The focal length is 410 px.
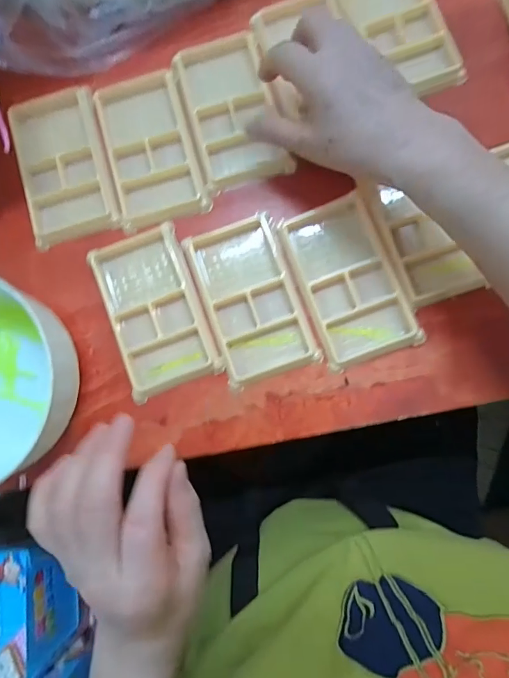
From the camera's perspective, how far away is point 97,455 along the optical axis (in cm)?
23.4

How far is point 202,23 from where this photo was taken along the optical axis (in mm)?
385

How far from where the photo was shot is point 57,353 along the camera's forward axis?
0.303 m

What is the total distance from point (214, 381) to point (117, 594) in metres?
0.173

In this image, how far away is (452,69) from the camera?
351 millimetres

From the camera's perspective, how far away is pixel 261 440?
34.3 cm

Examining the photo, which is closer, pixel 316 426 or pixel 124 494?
pixel 124 494

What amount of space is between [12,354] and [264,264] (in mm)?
232

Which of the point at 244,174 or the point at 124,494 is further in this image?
the point at 244,174

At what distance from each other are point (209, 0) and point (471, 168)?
0.977ft

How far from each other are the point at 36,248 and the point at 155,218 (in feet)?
0.354

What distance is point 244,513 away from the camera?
435 millimetres

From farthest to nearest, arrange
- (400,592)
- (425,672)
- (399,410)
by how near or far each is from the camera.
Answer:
(399,410) > (400,592) > (425,672)

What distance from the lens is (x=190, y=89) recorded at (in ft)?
1.229

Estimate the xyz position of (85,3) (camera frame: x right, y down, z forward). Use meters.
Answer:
(-0.145, -0.288, 0.352)

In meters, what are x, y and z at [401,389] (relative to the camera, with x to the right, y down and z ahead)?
(0.119, 0.041, 0.333)

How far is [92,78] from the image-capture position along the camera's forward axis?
1.254 ft

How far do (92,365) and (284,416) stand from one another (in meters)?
0.172

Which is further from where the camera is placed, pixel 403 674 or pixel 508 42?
pixel 508 42

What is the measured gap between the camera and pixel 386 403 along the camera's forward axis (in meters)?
0.337

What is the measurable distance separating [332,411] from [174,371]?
135mm

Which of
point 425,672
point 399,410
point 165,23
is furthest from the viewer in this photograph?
point 165,23

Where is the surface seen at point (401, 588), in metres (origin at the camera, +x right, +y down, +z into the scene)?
(0.091, 0.155, 0.255)
